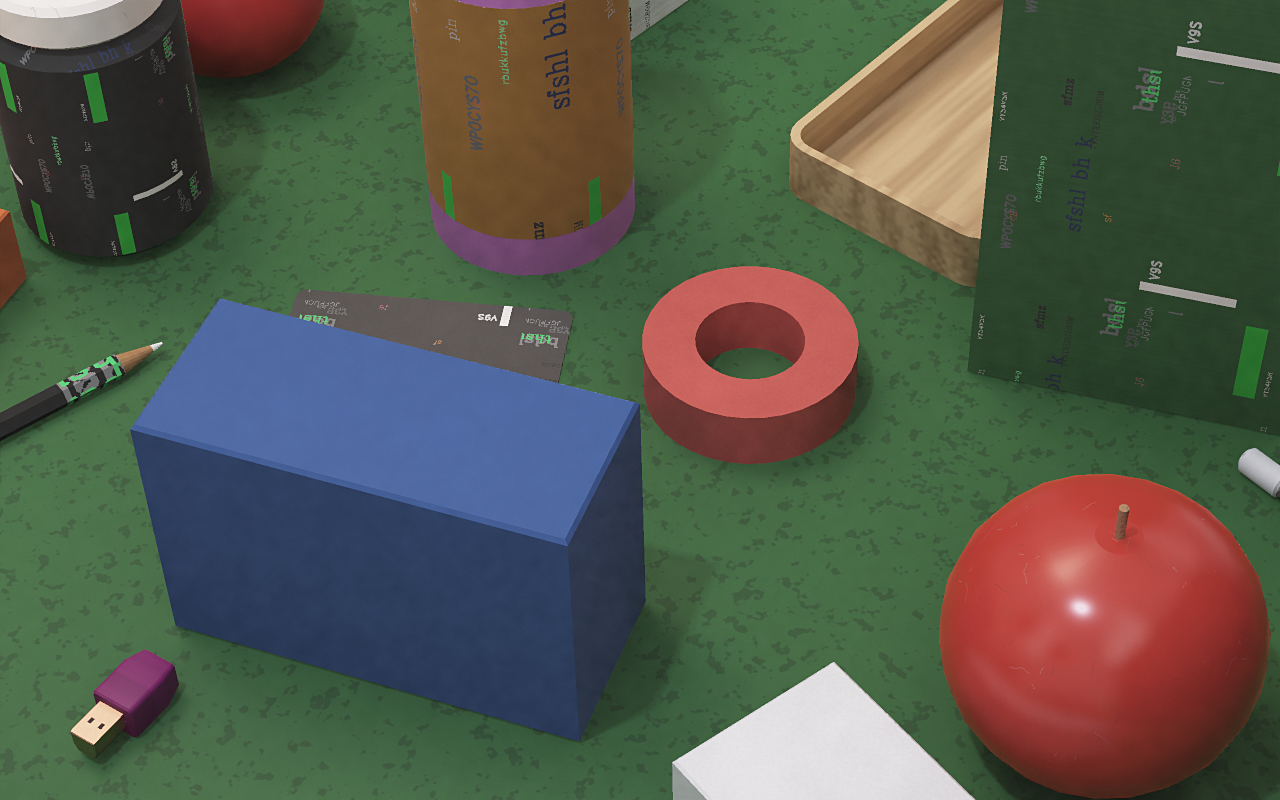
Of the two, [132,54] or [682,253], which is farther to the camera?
[682,253]

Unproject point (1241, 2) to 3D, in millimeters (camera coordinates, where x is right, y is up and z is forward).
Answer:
(151, 100, 661)

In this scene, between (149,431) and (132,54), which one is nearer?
(149,431)

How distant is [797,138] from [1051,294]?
115 millimetres

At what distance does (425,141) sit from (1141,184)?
223 millimetres

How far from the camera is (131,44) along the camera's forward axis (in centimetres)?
76.9

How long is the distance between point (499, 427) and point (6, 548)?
6.62 inches

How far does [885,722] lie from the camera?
2.121ft

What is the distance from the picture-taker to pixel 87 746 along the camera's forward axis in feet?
2.24

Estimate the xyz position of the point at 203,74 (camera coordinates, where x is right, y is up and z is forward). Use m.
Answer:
(-0.144, 0.107, 0.868)

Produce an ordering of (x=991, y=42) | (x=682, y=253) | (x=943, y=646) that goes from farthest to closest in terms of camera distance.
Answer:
(x=991, y=42) > (x=682, y=253) > (x=943, y=646)

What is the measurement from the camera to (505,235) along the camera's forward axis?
0.80 metres

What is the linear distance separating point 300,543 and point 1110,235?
23.8cm

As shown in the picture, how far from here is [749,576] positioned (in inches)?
28.66

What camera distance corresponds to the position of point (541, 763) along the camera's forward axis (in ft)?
2.25

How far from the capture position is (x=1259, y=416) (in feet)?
2.48

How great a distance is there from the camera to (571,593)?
0.65 m
